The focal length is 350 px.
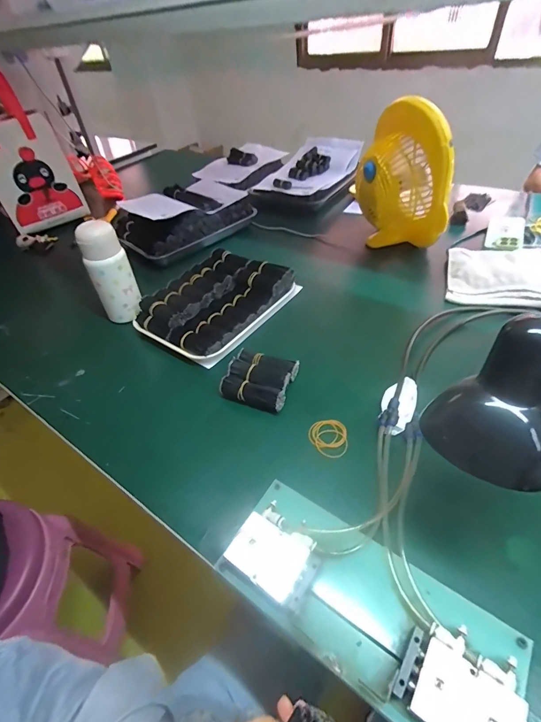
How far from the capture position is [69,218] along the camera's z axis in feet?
3.627

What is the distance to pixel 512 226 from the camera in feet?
2.810

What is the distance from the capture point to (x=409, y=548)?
0.387 m

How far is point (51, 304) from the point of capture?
4.051ft

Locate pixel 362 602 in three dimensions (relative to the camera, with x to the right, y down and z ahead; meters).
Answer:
(0.089, 0.237, 0.348)

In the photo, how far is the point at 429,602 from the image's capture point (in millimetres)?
345

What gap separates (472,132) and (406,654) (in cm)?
239.0

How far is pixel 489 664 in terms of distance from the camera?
0.992 ft

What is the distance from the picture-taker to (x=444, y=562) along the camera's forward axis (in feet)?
1.257

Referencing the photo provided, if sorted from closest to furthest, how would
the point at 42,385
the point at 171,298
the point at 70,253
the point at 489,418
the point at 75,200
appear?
the point at 489,418, the point at 42,385, the point at 171,298, the point at 70,253, the point at 75,200

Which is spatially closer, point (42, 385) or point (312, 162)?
point (42, 385)

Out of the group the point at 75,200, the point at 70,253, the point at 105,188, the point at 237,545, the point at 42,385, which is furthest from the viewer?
the point at 105,188

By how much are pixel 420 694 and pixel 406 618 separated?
57 mm

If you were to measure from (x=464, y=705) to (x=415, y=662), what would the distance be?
0.133ft

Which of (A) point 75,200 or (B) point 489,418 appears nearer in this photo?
(B) point 489,418

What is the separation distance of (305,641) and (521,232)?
939 millimetres

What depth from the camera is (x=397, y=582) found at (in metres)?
0.354

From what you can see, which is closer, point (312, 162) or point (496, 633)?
point (496, 633)

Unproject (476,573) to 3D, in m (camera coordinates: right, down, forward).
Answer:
(0.216, 0.223, 0.375)

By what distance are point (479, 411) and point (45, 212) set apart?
124.6cm

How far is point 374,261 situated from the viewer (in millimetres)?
959

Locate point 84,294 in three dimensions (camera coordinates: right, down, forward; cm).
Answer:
(-63.5, -22.8, 118.9)

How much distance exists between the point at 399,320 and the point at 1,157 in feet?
3.823
